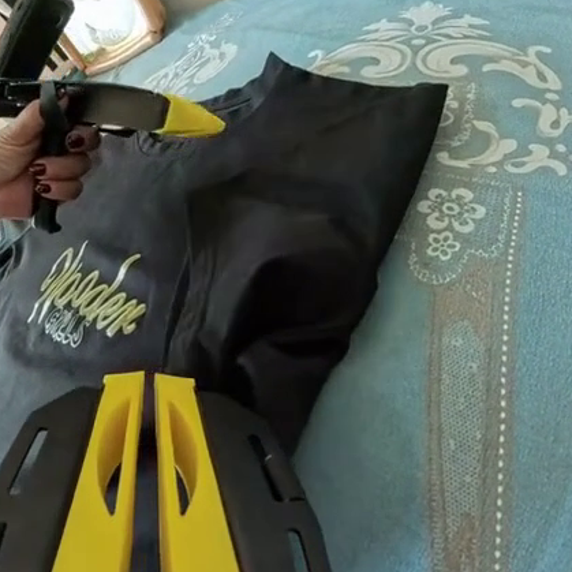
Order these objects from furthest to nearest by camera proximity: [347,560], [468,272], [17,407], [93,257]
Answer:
1. [93,257]
2. [17,407]
3. [468,272]
4. [347,560]

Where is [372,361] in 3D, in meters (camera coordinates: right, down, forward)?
(0.044, 0.035, 0.196)

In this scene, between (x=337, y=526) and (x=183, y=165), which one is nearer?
(x=337, y=526)

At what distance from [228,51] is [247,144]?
30.7cm

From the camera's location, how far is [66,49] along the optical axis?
950mm

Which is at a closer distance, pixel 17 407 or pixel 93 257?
pixel 17 407

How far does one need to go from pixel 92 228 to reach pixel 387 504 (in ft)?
1.390

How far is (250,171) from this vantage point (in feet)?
1.083

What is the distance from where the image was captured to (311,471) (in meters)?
0.171

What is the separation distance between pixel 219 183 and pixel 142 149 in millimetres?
212

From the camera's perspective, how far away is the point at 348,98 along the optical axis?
32.6 cm

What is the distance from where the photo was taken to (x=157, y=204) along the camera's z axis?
0.379 meters

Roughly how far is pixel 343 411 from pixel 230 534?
127 millimetres

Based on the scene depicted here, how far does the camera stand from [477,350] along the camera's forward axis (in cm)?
17.8

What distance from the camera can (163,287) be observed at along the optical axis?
298 mm

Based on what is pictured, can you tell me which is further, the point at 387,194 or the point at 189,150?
the point at 189,150

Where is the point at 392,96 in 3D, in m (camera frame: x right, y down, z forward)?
(0.093, -0.153, 0.305)

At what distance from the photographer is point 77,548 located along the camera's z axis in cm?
5.0

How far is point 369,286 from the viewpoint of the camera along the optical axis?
0.213 metres

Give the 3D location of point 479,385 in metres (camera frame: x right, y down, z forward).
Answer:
(0.091, 0.039, 0.168)

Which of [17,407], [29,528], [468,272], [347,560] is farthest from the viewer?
[17,407]

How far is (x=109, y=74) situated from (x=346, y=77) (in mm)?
827

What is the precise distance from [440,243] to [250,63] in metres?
0.395
